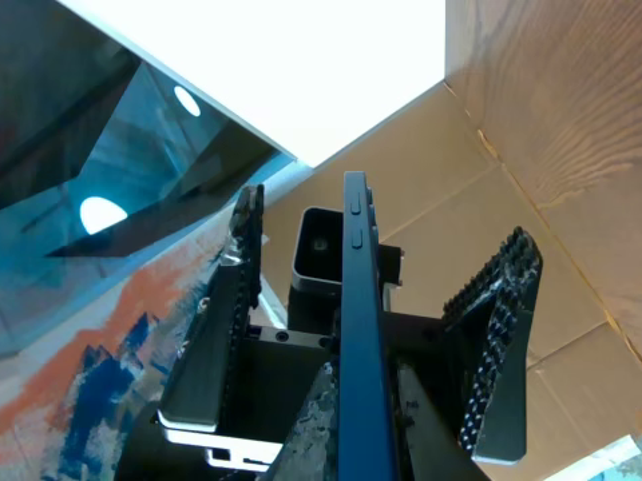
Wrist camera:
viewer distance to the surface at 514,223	0.874 m
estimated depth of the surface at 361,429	0.068 m
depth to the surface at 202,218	1.020 m
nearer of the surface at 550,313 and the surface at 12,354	the surface at 550,313
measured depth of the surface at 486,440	0.137 m
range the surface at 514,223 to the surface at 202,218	0.688 m
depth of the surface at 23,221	1.347 m
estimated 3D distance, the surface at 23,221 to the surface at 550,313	1.453 m
